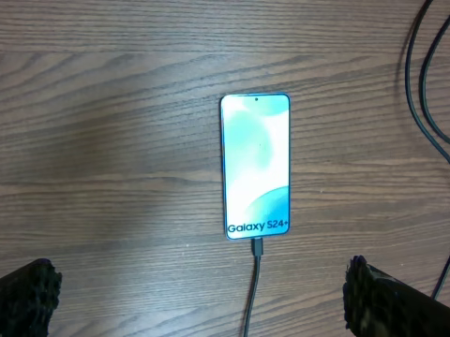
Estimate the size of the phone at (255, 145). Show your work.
True size ≈ 15.6 cm
Edge pixels: (254, 93), (258, 236)
Size in the image = √((258 − 254)² + (236 − 93)²) = 143 px
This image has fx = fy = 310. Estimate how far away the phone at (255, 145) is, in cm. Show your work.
Depth = focal length × true size / size in the image = 310 × 15.6 / 143 = 33.8 cm
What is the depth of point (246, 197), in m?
0.334
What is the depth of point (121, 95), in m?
0.301
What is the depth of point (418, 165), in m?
0.377
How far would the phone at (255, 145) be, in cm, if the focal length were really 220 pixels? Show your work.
Depth = focal length × true size / size in the image = 220 × 15.6 / 143 = 24.0 cm
